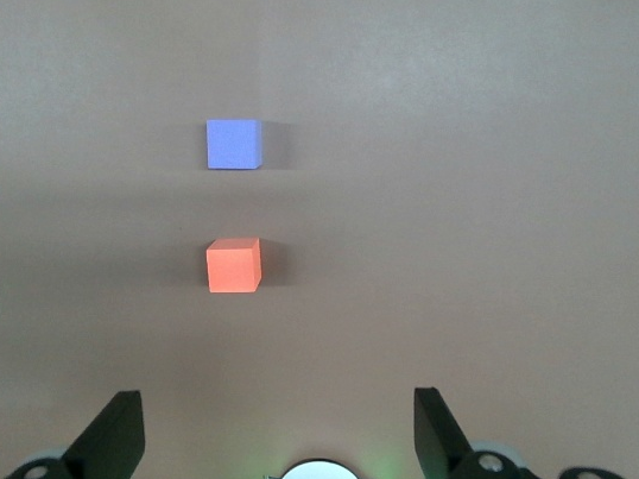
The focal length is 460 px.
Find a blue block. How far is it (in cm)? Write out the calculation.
Pixel: (233, 140)
Edge pixels: (208, 145), (261, 145)
Size in the image = 261 − 208 = 53 px
Physical size ≈ 6.6 cm
Distance = focal length × physical size / size in the image = 460 × 6.6 / 53 = 57.3 cm
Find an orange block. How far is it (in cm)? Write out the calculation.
Pixel: (233, 259)
Edge pixels: (233, 239), (233, 291)
Size in the image = 291 − 239 = 52 px
Physical size ≈ 7.1 cm
Distance = focal length × physical size / size in the image = 460 × 7.1 / 52 = 62.8 cm
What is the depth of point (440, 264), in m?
0.656
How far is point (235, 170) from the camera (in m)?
0.640
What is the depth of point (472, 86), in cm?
59.7
